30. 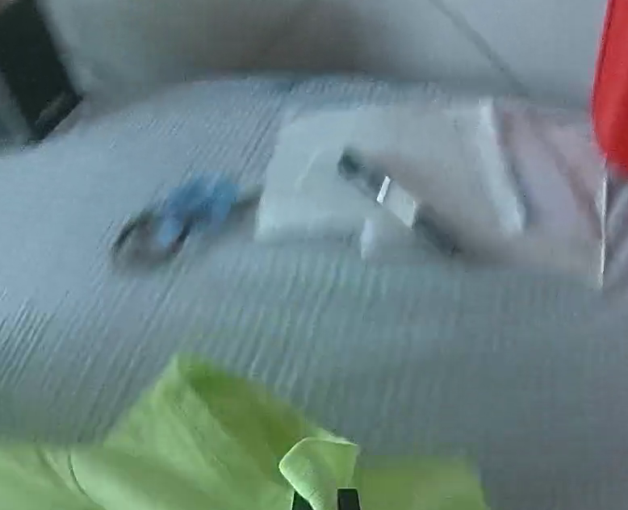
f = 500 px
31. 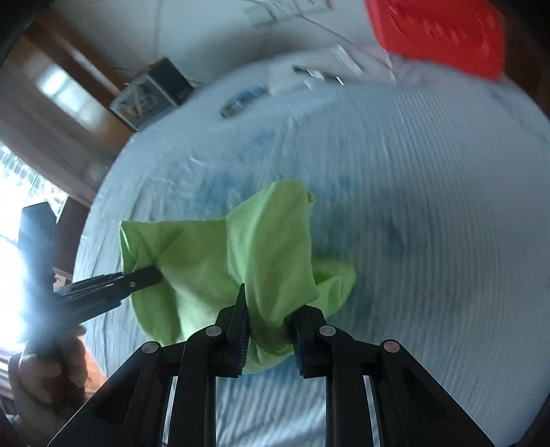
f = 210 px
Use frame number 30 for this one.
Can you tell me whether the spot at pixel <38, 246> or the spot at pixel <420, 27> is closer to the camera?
The spot at pixel <38, 246>
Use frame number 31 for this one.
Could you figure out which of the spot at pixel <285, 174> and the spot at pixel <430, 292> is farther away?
The spot at pixel <285, 174>
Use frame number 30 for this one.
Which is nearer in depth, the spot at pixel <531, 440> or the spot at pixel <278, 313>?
The spot at pixel <531, 440>
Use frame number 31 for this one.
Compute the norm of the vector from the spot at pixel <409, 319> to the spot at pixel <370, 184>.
15.4cm
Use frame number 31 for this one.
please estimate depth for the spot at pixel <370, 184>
22.3cm
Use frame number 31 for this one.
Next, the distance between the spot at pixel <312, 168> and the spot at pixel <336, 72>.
25.0cm
